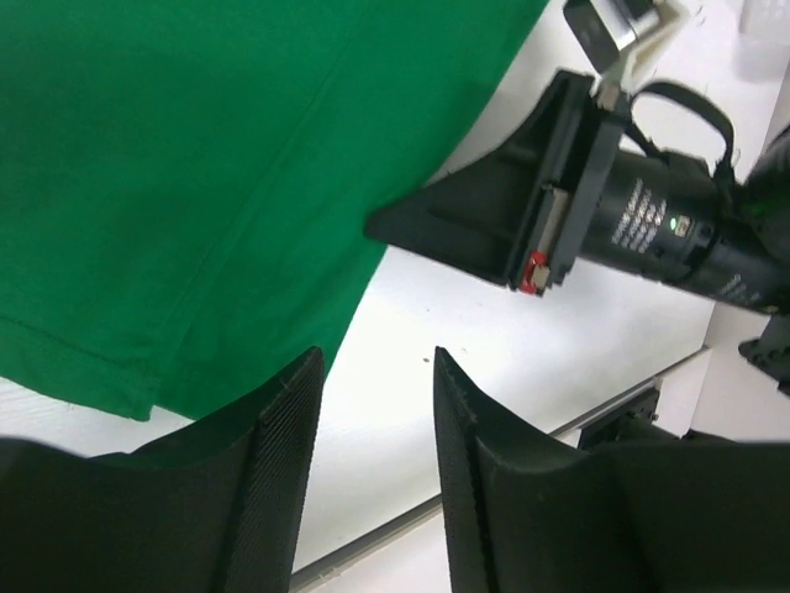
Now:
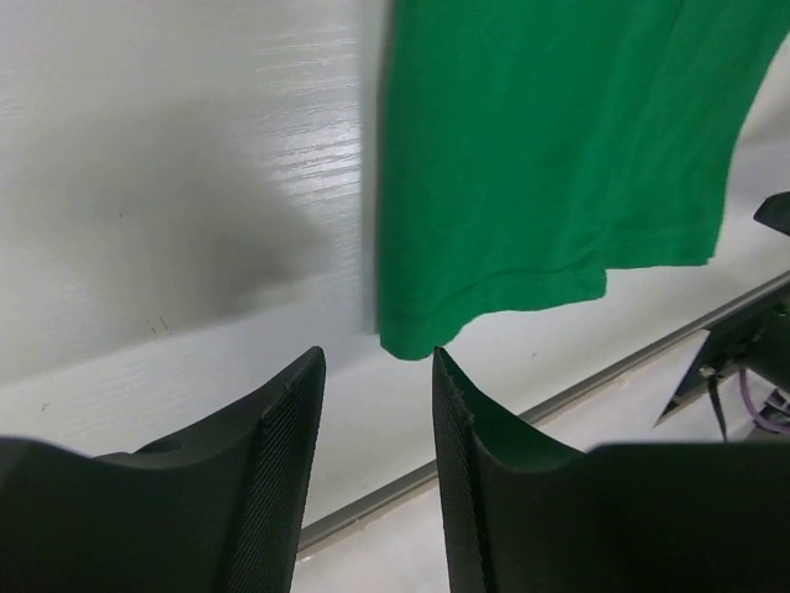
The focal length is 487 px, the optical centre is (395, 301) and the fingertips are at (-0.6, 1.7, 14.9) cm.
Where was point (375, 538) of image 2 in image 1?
[351, 584]
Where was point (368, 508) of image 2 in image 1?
[344, 558]
